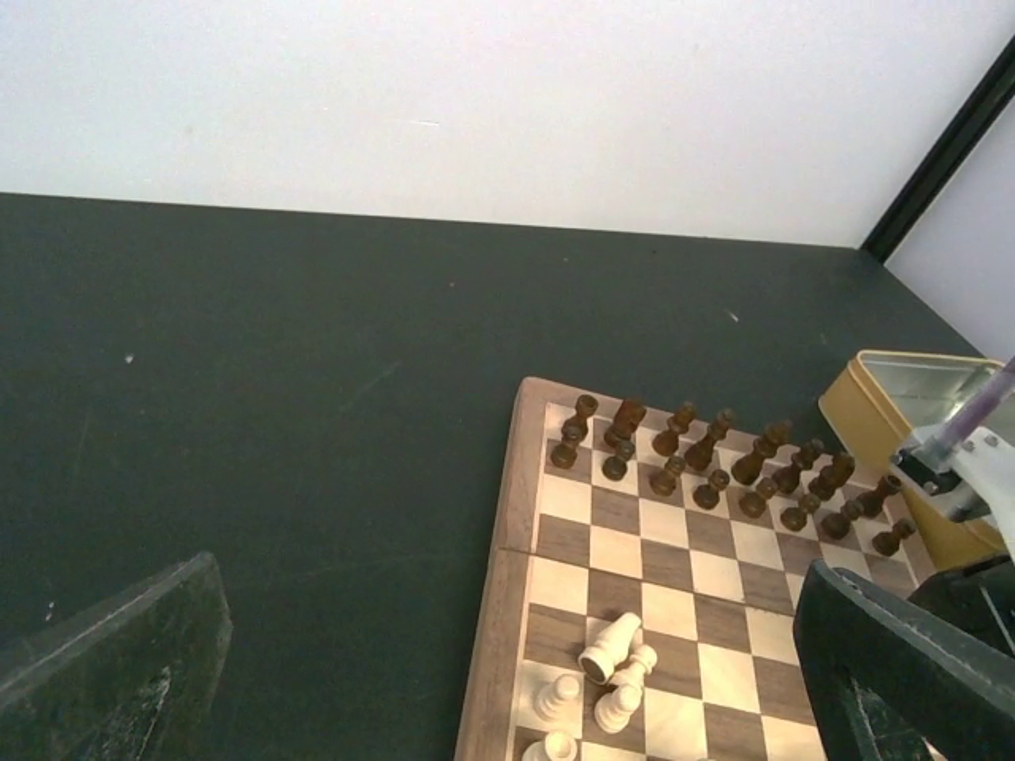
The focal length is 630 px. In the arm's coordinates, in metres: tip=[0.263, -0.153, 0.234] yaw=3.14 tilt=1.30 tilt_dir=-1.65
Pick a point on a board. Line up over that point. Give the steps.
Board: at (590, 547)
Going straight down, the gripper lands: below the picture
Error right in the picture ≈ 0.096 m
Error up in the picture ≈ 0.150 m
Picture right, in the arm's axes = (cos(yaw), sin(yaw)) = (cos(3.14), sin(3.14)) = (-1.000, 0.002)
Picture up, in the arm's axes = (-sin(yaw), cos(yaw)) = (-0.002, -1.000)
Move = error right · picture right + error up · picture up = 0.096 · (-1.000, 0.002) + 0.150 · (-0.002, -1.000) = (-0.096, -0.150) m
Goal = tip + move = (0.263, -0.153) + (-0.096, -0.150) = (0.167, -0.303) m
Length of the move = √((-0.096)² + (-0.150)²) = 0.178 m
Lined up before moving (within 0.02 m)? 0.178 ≥ 0.02, so no
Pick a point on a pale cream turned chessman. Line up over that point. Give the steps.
Pale cream turned chessman: at (611, 649)
Going straight down, the gripper lands: below the picture
Error right in the picture ≈ 0.096 m
Error up in the picture ≈ 0.086 m
Picture right, in the arm's axes = (cos(yaw), sin(yaw)) = (cos(3.14), sin(3.14)) = (-1.000, 0.002)
Picture up, in the arm's axes = (-sin(yaw), cos(yaw)) = (-0.002, -1.000)
Move = error right · picture right + error up · picture up = 0.096 · (-1.000, 0.002) + 0.086 · (-0.002, -1.000) = (-0.096, -0.086) m
Goal = tip + move = (0.263, -0.153) + (-0.096, -0.086) = (0.167, -0.239) m
Length of the move = √((-0.096)² + (-0.086)²) = 0.129 m
Lined up before moving (within 0.02 m)? 0.129 ≥ 0.02, so no
